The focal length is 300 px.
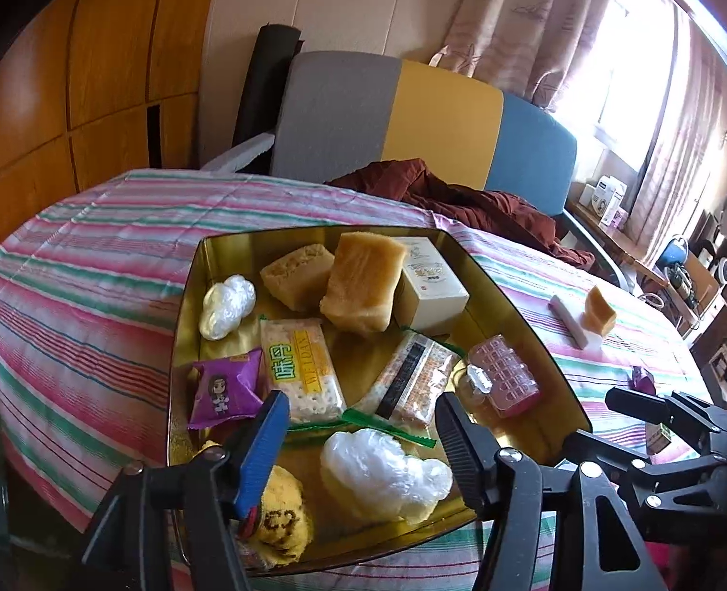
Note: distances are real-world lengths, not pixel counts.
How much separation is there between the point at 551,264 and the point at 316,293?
0.484 meters

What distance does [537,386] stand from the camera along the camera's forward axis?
0.199 meters

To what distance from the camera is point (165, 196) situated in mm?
426

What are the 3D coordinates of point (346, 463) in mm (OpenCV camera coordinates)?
(-9, 87, 134)

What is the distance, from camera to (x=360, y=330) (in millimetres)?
247

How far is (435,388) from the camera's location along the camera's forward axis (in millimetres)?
201

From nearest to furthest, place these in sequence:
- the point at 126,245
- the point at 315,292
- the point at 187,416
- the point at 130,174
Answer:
the point at 187,416 → the point at 315,292 → the point at 126,245 → the point at 130,174

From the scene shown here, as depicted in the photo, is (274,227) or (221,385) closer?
(221,385)

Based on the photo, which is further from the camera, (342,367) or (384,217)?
(384,217)

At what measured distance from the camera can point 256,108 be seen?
89.0cm

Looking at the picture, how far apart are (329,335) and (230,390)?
109mm

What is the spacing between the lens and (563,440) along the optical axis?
0.184 meters

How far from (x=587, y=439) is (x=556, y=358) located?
0.726 feet

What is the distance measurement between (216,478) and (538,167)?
1217mm

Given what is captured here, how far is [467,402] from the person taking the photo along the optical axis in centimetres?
21.8

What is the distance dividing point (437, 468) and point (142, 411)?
21.2 cm

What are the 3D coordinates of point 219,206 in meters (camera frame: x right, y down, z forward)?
(-0.228, -0.146, 0.415)

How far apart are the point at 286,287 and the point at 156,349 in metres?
0.134

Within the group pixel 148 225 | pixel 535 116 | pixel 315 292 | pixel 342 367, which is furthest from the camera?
pixel 535 116

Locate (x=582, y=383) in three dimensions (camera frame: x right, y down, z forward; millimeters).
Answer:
(264, 99, 268)

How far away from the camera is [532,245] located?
1.881ft

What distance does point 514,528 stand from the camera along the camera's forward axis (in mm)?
43

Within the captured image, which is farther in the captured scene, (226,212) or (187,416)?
(226,212)
